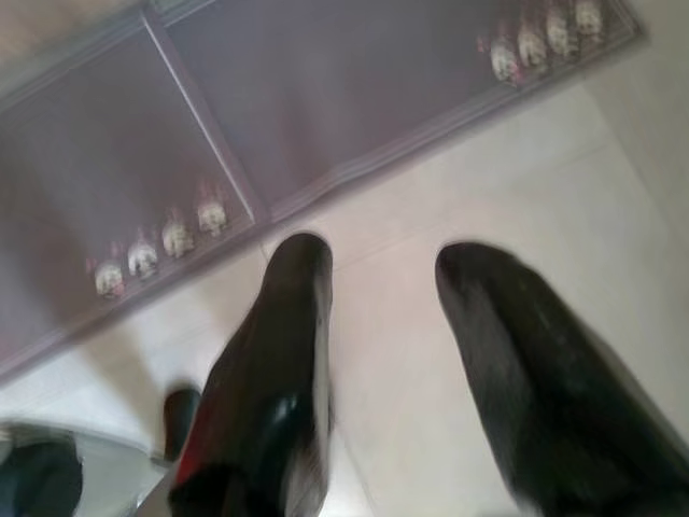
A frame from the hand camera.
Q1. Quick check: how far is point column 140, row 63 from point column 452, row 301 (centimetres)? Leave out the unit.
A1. 87.3

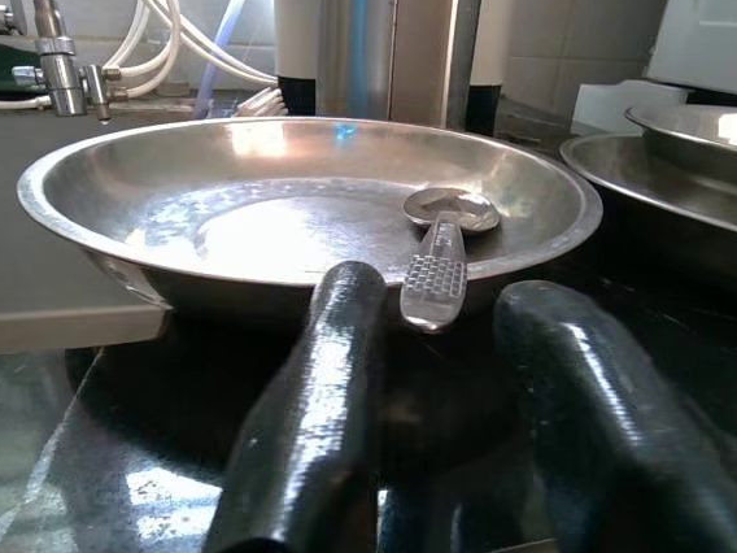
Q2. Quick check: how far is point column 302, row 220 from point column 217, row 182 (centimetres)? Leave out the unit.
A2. 5.2

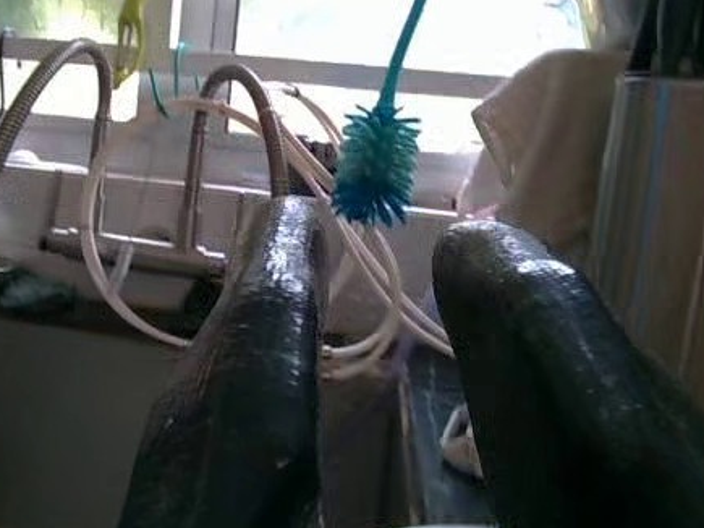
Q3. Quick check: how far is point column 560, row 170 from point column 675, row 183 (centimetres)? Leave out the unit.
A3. 10.2

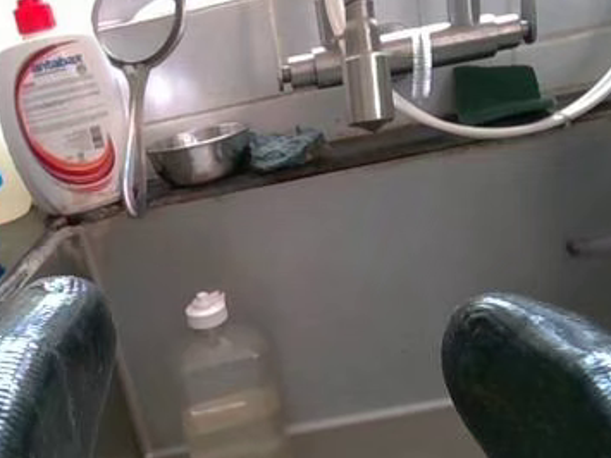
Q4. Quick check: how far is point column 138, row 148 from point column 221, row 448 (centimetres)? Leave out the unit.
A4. 23.6

